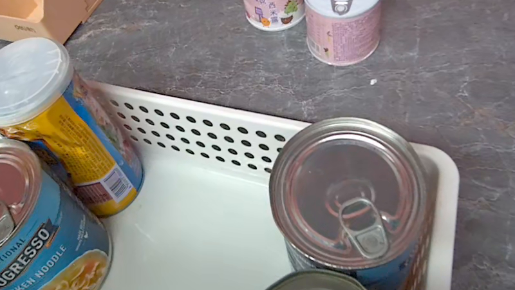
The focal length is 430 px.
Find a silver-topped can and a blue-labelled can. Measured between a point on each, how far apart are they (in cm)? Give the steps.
Silver-topped can: pixel (348, 182), depth: about 24.1 cm
Blue-labelled can: pixel (4, 232), depth: about 25.8 cm
Gap in the image plane: about 20.4 cm
Depth gap = 25.8 - 24.1 = 1.7 cm
Total distance = sqrt(gap in the image plane^2 + depth gap^2) = sqrt(20.4^2 + 1.7^2) = 20.5 cm
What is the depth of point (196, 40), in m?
0.50
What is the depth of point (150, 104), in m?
0.35
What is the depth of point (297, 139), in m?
0.26
